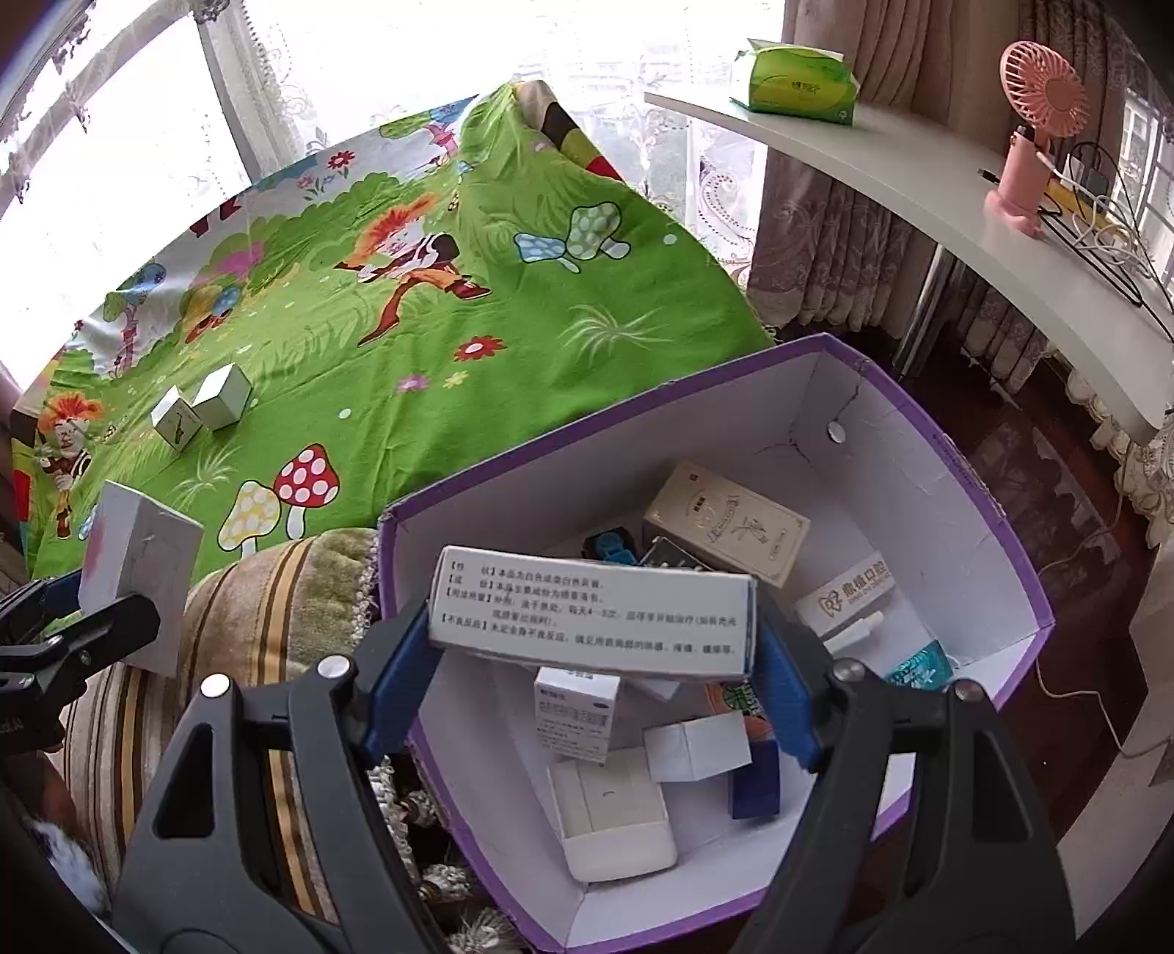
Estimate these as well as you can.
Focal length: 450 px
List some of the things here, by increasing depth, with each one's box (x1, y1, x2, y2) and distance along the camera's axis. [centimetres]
- small white box: [430, 546, 756, 679]; 9.3 cm
- small white box: [643, 712, 751, 782]; 19.2 cm
- dark blue box: [729, 738, 781, 819]; 19.2 cm
- small white box: [534, 667, 620, 763]; 19.8 cm
- teal packet: [885, 639, 953, 691]; 20.4 cm
- small white box: [547, 747, 677, 883]; 20.4 cm
- small white box: [625, 677, 680, 702]; 22.7 cm
- white tube: [824, 611, 883, 657]; 24.2 cm
- small white box: [795, 552, 895, 637]; 25.7 cm
- small white box: [644, 461, 810, 589]; 26.2 cm
- small white box: [192, 363, 252, 430]; 27.8 cm
- purple-edged white storage box: [379, 335, 1053, 954]; 31.9 cm
- green cartoon bedsheet: [26, 86, 768, 576]; 34.9 cm

